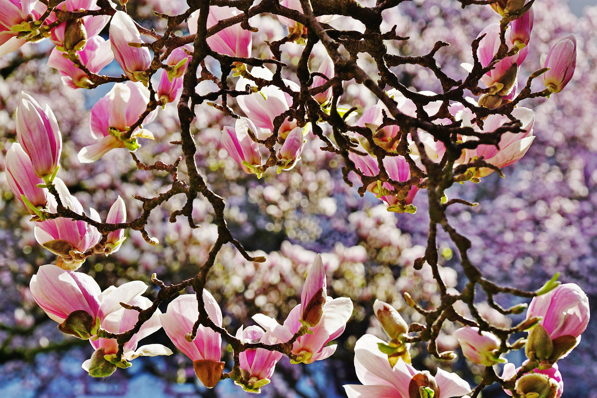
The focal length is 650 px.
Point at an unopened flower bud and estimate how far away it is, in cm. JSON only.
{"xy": [560, 64], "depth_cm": 68.7}
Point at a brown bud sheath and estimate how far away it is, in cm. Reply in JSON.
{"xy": [77, 324], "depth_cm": 59.3}
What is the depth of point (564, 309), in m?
0.540
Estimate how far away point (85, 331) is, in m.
0.594
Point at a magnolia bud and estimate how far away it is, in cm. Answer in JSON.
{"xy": [390, 320], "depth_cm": 49.3}
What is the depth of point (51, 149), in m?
0.609
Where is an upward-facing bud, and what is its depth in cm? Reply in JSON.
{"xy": [38, 135], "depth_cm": 60.1}
